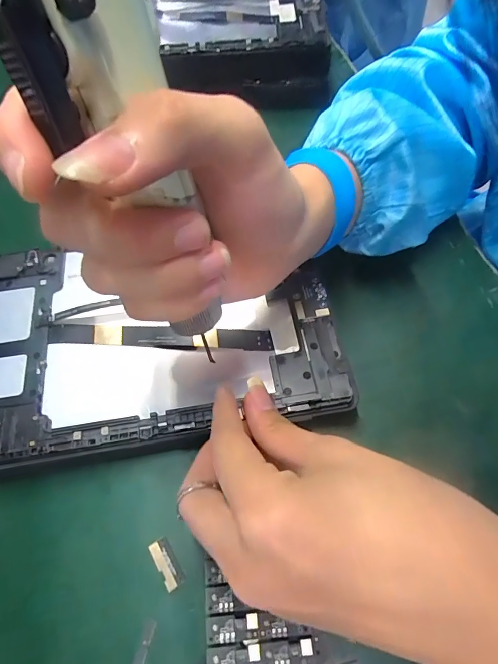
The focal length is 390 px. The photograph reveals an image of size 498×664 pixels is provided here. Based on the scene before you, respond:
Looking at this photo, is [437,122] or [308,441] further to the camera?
[437,122]

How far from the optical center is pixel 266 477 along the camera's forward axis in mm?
151

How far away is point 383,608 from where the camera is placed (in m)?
0.13

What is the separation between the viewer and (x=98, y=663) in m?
0.20

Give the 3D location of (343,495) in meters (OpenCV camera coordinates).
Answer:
(0.035, 0.061, 0.144)

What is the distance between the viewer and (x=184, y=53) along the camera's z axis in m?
0.35

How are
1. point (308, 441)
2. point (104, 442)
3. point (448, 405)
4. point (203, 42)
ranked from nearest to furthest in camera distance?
point (308, 441) < point (104, 442) < point (448, 405) < point (203, 42)

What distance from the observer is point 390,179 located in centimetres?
23.1

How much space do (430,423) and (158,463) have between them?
17.0cm

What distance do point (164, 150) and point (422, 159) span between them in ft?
0.66

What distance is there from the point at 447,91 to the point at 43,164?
0.869ft

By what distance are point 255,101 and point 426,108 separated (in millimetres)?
192

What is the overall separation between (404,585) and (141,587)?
0.15 meters

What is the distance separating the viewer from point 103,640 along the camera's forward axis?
20.3 cm

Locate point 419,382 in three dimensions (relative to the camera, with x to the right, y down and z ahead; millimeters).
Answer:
(111, 33, 251)

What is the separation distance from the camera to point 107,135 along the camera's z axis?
0.11 meters

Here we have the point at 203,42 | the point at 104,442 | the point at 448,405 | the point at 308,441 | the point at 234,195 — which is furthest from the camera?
the point at 203,42

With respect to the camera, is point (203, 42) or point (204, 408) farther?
point (203, 42)

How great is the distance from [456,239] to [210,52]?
0.892 feet

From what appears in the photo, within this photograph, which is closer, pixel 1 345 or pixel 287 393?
pixel 287 393

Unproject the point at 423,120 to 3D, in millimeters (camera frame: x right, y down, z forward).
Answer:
(107, -130, 237)

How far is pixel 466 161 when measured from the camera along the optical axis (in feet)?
0.84

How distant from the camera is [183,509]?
0.17 m
